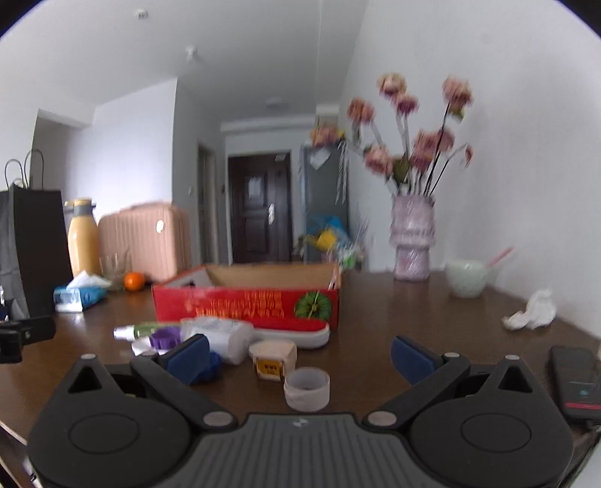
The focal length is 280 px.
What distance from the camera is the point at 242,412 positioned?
238mm

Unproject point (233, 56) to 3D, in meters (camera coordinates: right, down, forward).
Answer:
(-0.711, -2.239, 2.199)

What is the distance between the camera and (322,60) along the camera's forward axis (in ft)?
7.452

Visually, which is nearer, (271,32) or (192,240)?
(271,32)

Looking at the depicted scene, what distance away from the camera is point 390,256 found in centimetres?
167.9

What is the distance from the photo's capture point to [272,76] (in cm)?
276.1

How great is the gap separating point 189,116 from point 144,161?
2.981 ft

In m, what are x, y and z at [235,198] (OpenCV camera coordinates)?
(-1.218, -1.345, 4.934)

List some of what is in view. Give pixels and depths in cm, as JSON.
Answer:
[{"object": "small cream cube", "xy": [272, 356], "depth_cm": 29.2}]

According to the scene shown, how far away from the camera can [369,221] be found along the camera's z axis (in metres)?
2.221

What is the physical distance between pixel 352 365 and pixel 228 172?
512.6 centimetres

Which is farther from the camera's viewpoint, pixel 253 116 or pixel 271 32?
pixel 253 116

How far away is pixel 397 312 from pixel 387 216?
4.323 feet

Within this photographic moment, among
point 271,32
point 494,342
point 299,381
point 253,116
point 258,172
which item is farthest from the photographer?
point 258,172

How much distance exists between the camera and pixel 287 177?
486.2 centimetres

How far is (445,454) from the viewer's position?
4.1cm

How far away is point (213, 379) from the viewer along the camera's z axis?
0.294 meters

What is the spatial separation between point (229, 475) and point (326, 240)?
2908 mm
